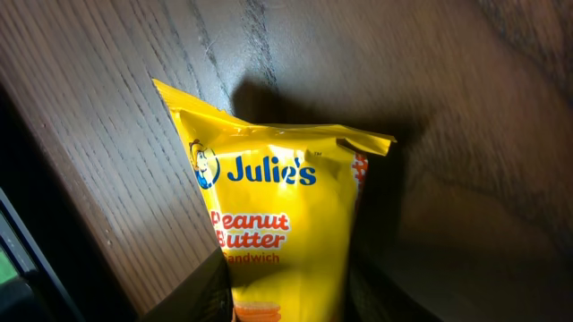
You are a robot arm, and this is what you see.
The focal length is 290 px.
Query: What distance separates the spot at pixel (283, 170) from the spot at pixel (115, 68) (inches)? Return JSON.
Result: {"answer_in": 3.6}
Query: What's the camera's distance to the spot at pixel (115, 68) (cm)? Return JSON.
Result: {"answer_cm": 11.6}
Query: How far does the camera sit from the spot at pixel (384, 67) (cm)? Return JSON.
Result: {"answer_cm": 8.2}
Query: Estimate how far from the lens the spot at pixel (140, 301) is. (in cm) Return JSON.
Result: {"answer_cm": 15.6}
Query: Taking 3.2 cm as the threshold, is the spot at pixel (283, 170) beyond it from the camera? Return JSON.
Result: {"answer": true}
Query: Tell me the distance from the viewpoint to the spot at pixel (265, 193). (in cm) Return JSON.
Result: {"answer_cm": 7.3}
